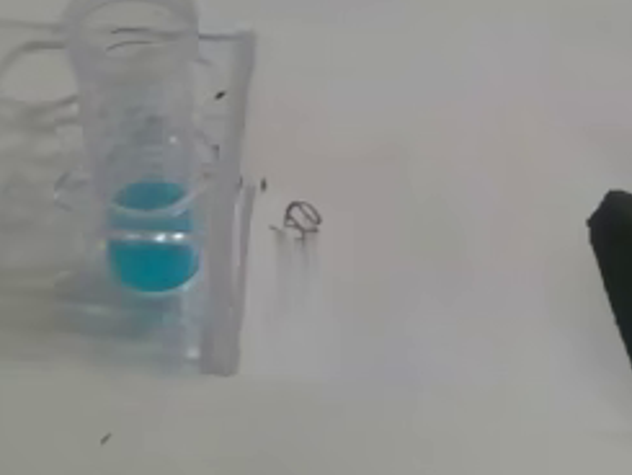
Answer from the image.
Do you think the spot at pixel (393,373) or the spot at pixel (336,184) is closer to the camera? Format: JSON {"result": "spot at pixel (393,373)"}
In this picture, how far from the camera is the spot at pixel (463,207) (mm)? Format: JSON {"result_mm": 327}
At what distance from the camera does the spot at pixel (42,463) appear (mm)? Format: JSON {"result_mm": 245}
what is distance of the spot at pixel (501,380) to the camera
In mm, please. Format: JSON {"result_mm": 282}
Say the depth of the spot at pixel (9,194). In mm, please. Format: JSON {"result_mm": 282}
